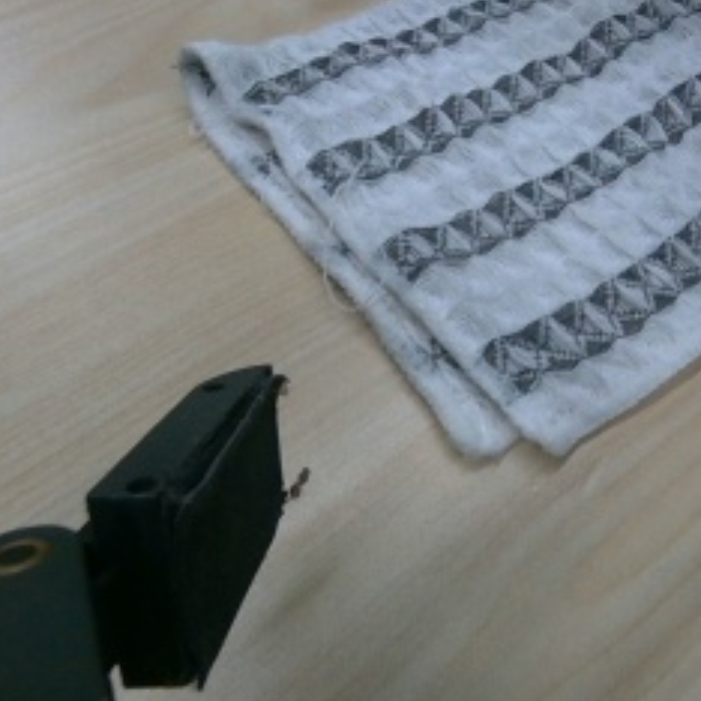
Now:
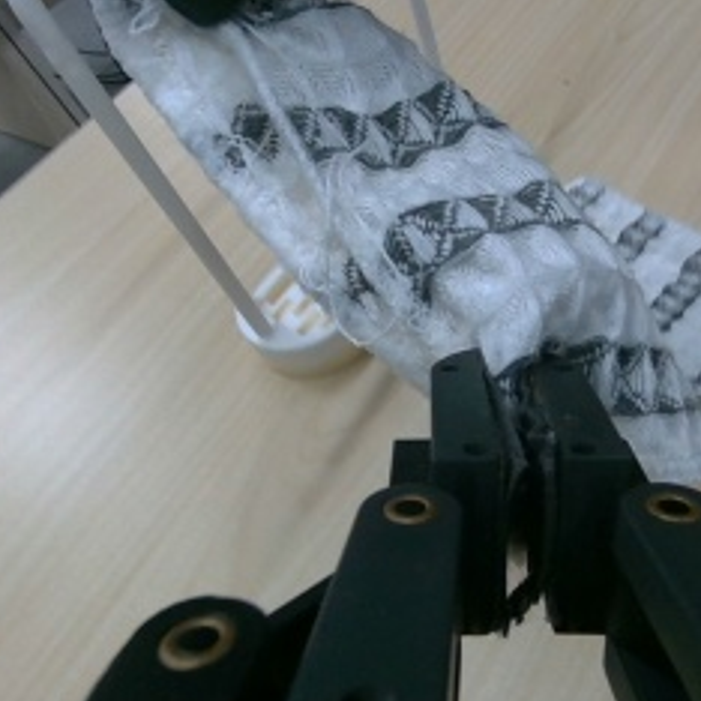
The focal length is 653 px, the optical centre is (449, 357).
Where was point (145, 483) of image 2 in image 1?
out of view
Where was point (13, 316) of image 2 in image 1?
out of view
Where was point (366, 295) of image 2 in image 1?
moved
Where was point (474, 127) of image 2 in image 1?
moved
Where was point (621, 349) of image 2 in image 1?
moved
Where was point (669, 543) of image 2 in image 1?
on the gripper
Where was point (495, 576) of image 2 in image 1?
on the gripper
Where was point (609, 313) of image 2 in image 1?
moved
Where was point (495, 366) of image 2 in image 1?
moved
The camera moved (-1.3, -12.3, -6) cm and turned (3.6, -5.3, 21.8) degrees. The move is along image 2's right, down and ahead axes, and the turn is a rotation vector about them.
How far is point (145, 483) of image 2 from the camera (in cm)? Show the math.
Same point in image 1: out of view, so can't triangulate
Estimated depth ~ 29.2 cm
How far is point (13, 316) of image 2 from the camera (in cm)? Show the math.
Same point in image 1: out of view, so can't triangulate
Estimated depth ~ 37.8 cm
